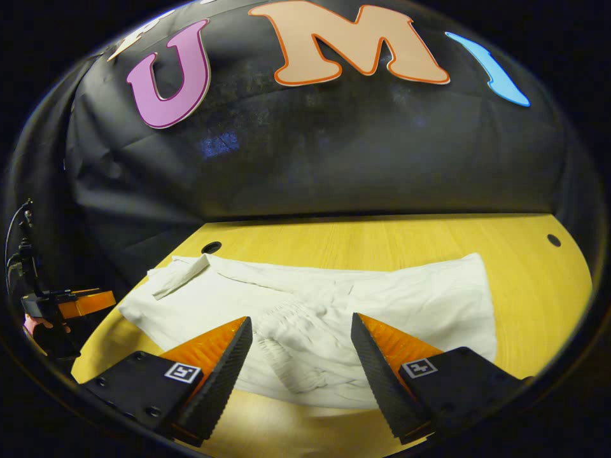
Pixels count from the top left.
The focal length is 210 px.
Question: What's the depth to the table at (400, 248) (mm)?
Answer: 363 mm

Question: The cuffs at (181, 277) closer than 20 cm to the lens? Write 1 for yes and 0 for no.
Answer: 0

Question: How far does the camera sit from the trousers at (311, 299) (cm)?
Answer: 27.6 cm

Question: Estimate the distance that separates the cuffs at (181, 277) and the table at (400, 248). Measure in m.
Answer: 0.438 m

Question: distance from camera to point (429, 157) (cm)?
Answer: 34.2 cm

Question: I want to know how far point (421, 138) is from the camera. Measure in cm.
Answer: 32.1 cm

